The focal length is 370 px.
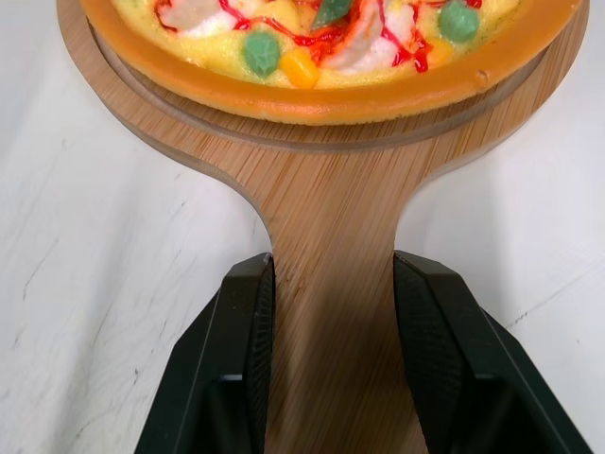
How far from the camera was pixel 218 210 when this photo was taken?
11.3cm

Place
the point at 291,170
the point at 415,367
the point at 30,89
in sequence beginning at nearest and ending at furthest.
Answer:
the point at 415,367, the point at 291,170, the point at 30,89

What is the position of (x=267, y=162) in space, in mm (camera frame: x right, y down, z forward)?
(-10, -18, 105)

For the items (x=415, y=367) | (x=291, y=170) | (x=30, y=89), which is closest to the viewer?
(x=415, y=367)

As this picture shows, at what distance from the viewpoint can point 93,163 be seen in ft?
0.391

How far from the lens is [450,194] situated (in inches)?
4.44

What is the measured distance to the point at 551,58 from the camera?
0.115 metres

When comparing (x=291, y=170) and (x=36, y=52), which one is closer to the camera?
(x=291, y=170)

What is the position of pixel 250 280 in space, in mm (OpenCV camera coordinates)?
(-11, 11, 78)

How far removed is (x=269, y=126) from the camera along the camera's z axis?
10.5cm

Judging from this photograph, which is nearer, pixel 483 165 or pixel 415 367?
pixel 415 367

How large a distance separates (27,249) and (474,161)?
13.8cm

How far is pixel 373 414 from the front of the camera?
8.4 cm

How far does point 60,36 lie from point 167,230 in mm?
94

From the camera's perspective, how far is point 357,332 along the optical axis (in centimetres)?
9.0

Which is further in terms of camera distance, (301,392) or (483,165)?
(483,165)

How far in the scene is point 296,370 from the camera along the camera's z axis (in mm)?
87

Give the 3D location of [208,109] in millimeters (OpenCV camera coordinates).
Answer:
(-27, -34, 107)

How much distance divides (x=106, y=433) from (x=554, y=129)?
0.522 feet

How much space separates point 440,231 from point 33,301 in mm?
117

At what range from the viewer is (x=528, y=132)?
12.1 centimetres

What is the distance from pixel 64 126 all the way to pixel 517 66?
0.141 metres
